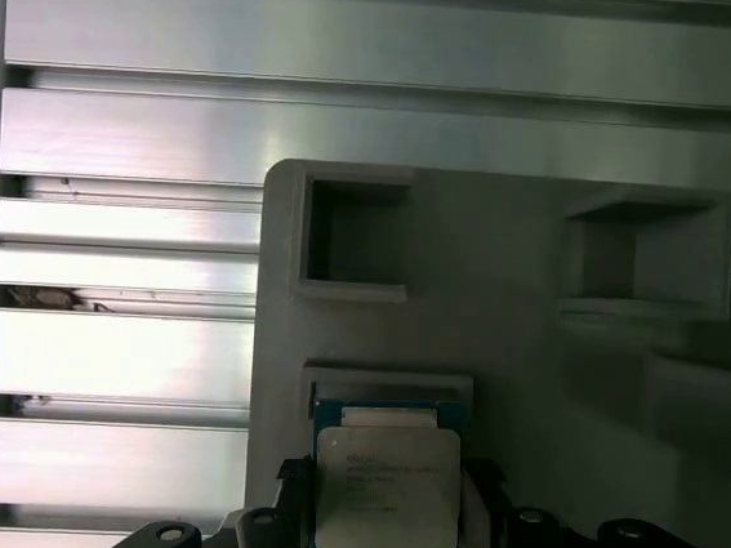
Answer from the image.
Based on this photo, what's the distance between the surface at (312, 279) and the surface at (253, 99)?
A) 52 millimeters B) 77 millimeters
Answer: B) 77 millimeters
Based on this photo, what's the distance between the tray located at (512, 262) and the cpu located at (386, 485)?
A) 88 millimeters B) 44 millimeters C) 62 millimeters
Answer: A) 88 millimeters
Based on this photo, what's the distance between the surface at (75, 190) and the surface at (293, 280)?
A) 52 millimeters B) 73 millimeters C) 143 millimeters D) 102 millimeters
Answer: D) 102 millimeters
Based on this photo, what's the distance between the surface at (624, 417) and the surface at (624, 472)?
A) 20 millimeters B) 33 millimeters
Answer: A) 20 millimeters
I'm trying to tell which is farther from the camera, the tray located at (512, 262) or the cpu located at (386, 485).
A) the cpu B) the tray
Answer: B) the tray
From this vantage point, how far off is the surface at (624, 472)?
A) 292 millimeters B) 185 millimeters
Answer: B) 185 millimeters
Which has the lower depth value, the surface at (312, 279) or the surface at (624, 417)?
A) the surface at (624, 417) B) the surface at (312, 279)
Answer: B) the surface at (312, 279)
